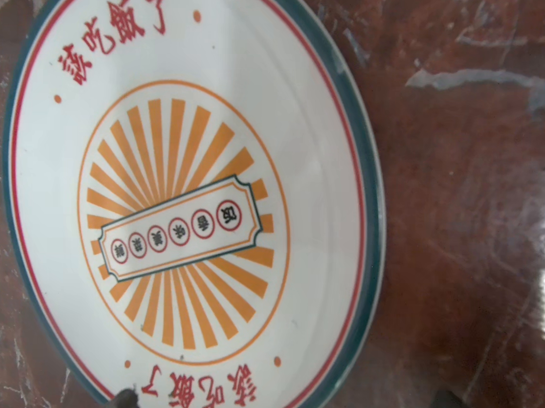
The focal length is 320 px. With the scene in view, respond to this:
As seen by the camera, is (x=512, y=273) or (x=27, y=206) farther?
(x=27, y=206)

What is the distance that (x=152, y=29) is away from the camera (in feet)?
0.41

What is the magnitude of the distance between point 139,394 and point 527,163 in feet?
0.56

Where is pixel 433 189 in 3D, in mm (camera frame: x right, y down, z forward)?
(50, -4, 98)

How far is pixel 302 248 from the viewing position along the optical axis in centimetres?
11.0

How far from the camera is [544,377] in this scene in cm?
9.1

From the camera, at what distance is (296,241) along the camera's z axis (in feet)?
0.36

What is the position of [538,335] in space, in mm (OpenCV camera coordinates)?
(78, 36, 90)

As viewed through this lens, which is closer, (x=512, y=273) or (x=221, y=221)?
(x=512, y=273)

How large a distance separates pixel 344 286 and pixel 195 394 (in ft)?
0.27

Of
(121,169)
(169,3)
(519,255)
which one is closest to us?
(519,255)

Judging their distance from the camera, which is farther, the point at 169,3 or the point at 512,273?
the point at 169,3

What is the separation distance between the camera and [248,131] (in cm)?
11.5

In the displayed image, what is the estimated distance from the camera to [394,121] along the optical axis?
100 millimetres

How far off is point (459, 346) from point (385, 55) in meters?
0.09

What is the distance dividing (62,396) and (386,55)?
0.25 metres

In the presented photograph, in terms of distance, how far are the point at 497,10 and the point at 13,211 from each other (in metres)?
0.21

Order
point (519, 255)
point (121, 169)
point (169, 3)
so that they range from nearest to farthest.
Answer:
point (519, 255) < point (169, 3) < point (121, 169)

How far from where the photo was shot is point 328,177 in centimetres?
10.0

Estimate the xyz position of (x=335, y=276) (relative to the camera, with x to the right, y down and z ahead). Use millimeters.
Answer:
(21, 22, 103)

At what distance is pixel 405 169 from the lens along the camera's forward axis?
10.1cm

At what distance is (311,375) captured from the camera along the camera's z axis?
10.7cm

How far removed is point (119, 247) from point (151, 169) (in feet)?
0.14
